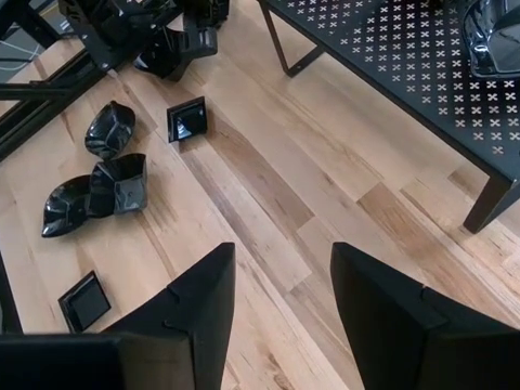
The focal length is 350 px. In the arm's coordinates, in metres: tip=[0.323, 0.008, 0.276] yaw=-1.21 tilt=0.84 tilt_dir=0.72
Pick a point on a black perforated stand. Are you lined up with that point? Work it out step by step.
Black perforated stand: at (514, 124)
Going straight down, the gripper lands at: (369, 320)
Gap right in the image ≈ 0.126 m
Gap up in the image ≈ 0.120 m
Image right, in the arm's axes = (cos(yaw), sin(yaw)) = (cos(-1.21), sin(-1.21)) = (0.353, -0.936)
Image up, in the arm's axes = (-sin(yaw), cos(yaw)) = (0.936, 0.353)
Move = gap right × image right + gap up × image up = 0.126 × (0.353, -0.936) + 0.120 × (0.936, 0.353) = (0.157, -0.076) m
New position = tip + move = (0.323, 0.008) + (0.157, -0.076) = (0.480, -0.068) m
Length of the move = √(0.157² + (-0.076)²) = 0.174 m
Lined up (within 0.02 m)? 0.174 ≥ 0.02, so no
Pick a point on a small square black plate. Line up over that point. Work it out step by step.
Small square black plate: at (86, 304)
Going straight down, the gripper lands at: (369, 320)
Gap right in the image ≈ -0.347 m
Gap up in the image ≈ 0.025 m
Image right, in the arm's axes = (cos(yaw), sin(yaw)) = (cos(-1.21), sin(-1.21)) = (0.353, -0.936)
Image up, in the arm's axes = (-sin(yaw), cos(yaw)) = (0.936, 0.353)
Move = gap right × image right + gap up × image up = -0.347 × (0.353, -0.936) + 0.025 × (0.936, 0.353) = (-0.099, 0.334) m
New position = tip + move = (0.323, 0.008) + (-0.099, 0.334) = (0.224, 0.342) m
Length of the move = √((-0.099)² + 0.334²) = 0.348 m
Lined up before the move (within 0.02 m)? 0.348 ≥ 0.02, so no
